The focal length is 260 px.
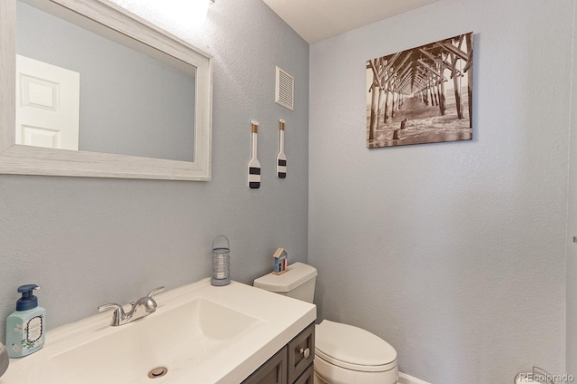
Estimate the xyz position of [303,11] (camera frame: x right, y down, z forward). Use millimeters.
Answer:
(91, -1115, 1587)

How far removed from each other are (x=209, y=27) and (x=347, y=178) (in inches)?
46.9

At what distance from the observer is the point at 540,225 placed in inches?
49.3

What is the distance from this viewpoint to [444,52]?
1455 mm

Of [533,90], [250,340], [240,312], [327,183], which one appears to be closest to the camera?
[250,340]

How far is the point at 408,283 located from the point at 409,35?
151cm

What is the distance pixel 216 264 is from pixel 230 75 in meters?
0.93

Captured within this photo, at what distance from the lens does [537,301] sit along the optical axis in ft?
4.12

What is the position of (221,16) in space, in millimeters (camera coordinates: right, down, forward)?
(-325, -854, 1252)

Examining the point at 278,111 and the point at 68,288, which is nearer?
the point at 68,288

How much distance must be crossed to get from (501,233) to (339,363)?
106 centimetres

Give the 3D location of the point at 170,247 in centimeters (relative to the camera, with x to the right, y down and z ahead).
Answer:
(-48, 23, 105)

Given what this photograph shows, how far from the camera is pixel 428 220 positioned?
1.52m

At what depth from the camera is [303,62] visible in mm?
1877

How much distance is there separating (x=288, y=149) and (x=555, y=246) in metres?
1.46

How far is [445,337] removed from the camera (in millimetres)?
1477

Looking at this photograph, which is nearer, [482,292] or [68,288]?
[68,288]

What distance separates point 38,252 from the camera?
2.37 feet

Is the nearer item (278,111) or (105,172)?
(105,172)

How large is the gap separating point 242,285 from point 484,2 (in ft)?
6.26

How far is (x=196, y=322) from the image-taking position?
1011 millimetres

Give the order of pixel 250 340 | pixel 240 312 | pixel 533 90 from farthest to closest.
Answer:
1. pixel 533 90
2. pixel 240 312
3. pixel 250 340

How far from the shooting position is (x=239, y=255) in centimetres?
136
